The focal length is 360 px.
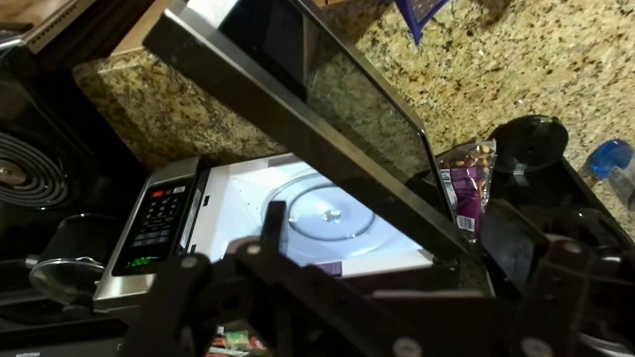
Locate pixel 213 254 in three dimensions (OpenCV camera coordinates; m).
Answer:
(-0.159, 0.112, 0.542)

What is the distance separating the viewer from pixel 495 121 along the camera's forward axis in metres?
0.643

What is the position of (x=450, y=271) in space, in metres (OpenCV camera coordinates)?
(0.157, 0.112, 0.440)

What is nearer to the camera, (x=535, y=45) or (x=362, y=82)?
(x=362, y=82)

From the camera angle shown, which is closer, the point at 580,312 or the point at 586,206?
the point at 580,312

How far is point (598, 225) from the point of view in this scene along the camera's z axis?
494mm

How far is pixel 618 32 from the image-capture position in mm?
533

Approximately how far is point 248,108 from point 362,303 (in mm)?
210

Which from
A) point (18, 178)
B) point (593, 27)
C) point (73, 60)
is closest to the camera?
point (593, 27)

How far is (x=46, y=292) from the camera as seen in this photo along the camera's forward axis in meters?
0.740

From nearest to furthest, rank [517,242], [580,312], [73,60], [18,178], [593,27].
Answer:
[580,312] → [517,242] → [593,27] → [73,60] → [18,178]

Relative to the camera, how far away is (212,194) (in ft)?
2.080

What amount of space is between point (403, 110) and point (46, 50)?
1.787 feet

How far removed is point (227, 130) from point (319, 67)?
0.319 meters

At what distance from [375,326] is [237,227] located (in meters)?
0.599

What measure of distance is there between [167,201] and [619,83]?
76.8 cm

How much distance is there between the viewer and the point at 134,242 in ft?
1.817

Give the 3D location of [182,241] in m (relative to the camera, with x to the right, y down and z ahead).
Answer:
(-0.209, 0.095, 0.551)

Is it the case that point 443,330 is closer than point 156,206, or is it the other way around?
point 443,330

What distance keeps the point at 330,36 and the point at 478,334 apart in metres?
0.434

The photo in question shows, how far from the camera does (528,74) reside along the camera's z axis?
1.900ft

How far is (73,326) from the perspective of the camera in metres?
0.843

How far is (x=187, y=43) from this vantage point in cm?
23.3
